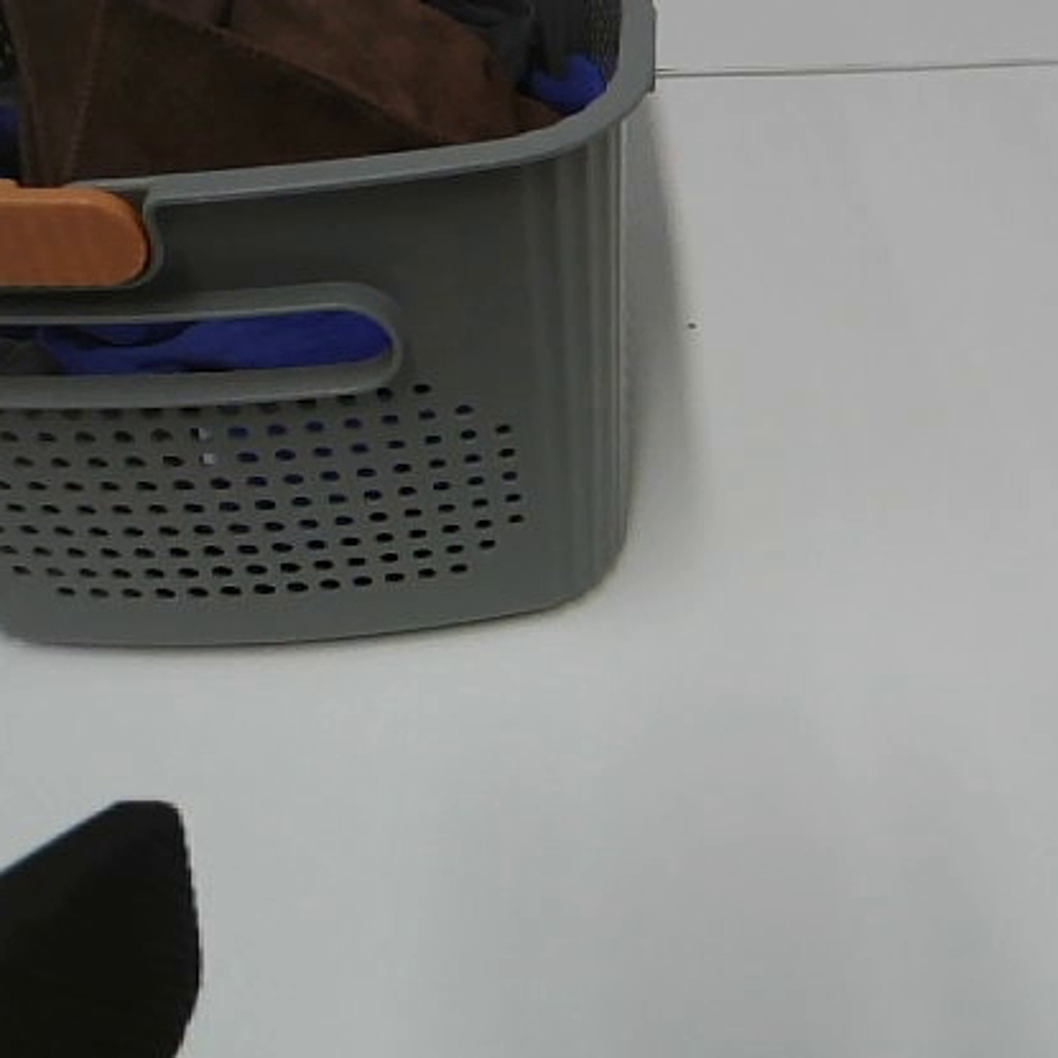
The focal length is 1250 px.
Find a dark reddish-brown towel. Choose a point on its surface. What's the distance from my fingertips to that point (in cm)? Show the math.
Where the fingertips would meet: pixel (697, 887), depth ~ 12.1 cm
Dark reddish-brown towel: pixel (274, 77), depth ~ 43.4 cm
Ahead = object depth - fingertip depth = 43.4 - 12.1 = 31.3 cm
Right of the fingertips ~ -14.5 cm
Down from the fingertips ~ -19.6 cm
Total distance = sqrt(ahead**2 + right**2 + down**2) = sqrt(31.3**2 + (-14.5)**2 + (-19.6)**2) = 39.7 cm
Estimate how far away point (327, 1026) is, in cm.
35.6
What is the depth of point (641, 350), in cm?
54.4
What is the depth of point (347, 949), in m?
0.37
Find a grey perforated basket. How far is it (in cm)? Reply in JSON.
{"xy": [274, 488], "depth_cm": 36.9}
